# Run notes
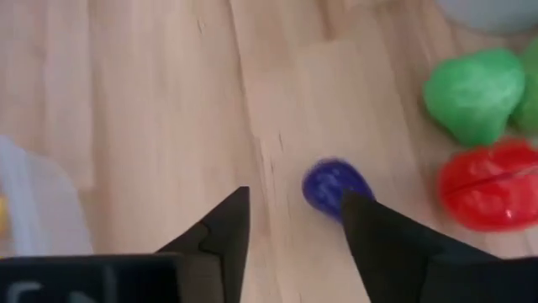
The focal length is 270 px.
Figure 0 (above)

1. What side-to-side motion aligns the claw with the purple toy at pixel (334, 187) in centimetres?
right by 3.1 centimetres
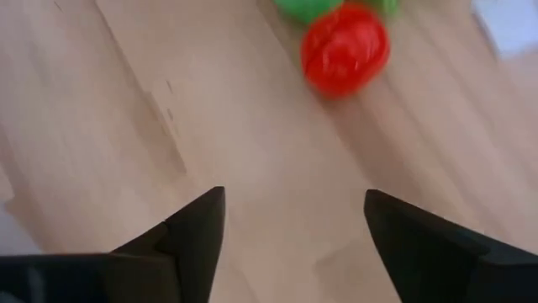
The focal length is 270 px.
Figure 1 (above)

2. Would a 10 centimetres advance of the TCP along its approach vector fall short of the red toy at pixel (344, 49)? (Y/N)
N
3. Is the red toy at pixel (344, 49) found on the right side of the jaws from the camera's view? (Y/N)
Y
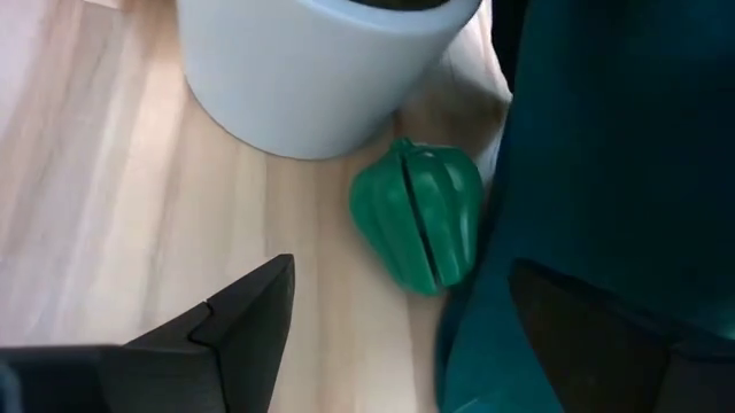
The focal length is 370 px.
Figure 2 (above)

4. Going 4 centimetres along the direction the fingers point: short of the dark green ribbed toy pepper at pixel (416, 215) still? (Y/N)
N
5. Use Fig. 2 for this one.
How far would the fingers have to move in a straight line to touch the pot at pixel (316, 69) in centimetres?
about 6.4 centimetres
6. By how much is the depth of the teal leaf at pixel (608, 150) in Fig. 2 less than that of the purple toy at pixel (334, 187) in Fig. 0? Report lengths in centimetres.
7.0 centimetres
